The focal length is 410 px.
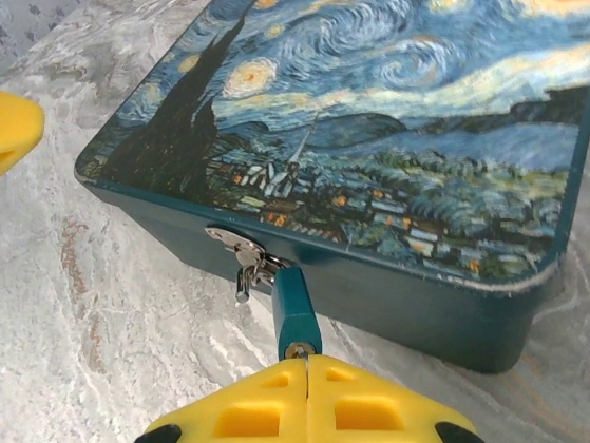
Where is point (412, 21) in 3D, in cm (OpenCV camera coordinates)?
(4.4, -7.4, 15.1)

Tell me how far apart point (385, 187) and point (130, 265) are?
0.558 feet

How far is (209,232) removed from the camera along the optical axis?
137 millimetres

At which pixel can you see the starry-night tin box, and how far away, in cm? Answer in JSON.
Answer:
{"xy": [385, 117], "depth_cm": 12.8}

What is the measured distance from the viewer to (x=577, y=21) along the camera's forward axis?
124 mm

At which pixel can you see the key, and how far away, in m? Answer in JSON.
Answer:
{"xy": [299, 349], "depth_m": 0.097}

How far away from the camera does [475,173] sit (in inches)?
4.16

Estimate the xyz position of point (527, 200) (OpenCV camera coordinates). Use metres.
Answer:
(0.055, -0.005, 0.097)

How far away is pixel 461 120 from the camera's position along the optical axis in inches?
4.60

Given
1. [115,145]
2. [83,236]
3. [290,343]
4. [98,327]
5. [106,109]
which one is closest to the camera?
[290,343]

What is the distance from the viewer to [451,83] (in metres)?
0.127

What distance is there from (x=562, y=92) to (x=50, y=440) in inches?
9.47

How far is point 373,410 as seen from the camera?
7.2 cm

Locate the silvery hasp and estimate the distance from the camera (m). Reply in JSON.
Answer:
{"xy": [235, 246], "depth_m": 0.136}

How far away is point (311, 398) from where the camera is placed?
7.2cm

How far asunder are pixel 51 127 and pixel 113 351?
0.803 feet

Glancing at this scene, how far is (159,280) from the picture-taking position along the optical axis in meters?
0.218

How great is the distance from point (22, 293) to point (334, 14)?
0.235m

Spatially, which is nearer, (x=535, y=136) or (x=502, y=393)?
(x=535, y=136)

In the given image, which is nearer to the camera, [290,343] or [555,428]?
[290,343]
